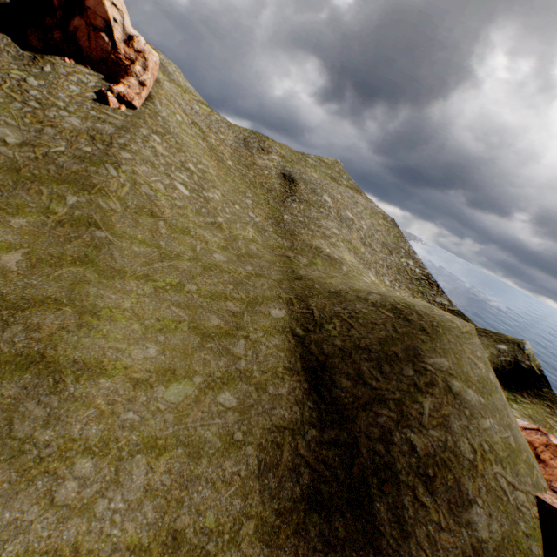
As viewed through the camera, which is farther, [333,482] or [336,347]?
[336,347]

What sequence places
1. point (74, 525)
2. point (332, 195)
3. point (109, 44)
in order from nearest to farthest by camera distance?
1. point (74, 525)
2. point (109, 44)
3. point (332, 195)

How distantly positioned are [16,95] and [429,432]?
120 feet

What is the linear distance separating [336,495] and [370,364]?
662 centimetres

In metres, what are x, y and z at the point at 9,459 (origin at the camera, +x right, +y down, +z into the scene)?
(-9.42, 6.35, 9.74)

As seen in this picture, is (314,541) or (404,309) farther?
(404,309)

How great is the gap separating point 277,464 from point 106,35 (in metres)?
39.7

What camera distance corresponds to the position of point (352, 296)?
70.6 feet

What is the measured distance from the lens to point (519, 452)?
15.9 meters

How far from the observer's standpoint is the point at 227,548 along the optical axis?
10.8 meters

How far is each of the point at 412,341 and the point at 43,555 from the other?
18.3 meters

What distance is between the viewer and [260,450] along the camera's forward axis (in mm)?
13258

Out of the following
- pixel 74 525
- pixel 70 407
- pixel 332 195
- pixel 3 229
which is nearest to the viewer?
pixel 74 525

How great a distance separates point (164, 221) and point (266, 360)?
44.0ft

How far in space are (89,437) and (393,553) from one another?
42.8 feet

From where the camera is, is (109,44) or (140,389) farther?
(109,44)

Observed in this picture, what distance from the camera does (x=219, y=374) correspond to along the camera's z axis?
15.2 m

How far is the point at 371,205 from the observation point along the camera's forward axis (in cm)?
5788

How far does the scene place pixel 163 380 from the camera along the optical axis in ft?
45.1

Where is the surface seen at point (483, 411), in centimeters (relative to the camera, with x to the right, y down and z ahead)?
(1147, 743, 1559)

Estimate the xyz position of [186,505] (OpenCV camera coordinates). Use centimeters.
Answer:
(-368, 908, 1116)

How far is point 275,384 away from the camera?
15.5 m

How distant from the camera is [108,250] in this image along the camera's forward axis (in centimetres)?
1714
